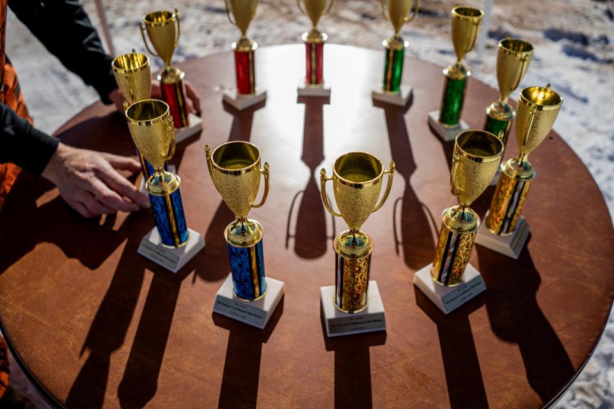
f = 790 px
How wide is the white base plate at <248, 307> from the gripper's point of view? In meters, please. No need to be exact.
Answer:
0.08 m
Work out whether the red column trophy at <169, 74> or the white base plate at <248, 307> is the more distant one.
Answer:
The red column trophy
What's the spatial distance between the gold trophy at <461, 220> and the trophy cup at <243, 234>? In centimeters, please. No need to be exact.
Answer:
30 cm
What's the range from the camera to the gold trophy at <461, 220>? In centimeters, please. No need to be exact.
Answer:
108 cm
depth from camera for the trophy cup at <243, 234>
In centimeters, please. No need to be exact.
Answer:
106 cm
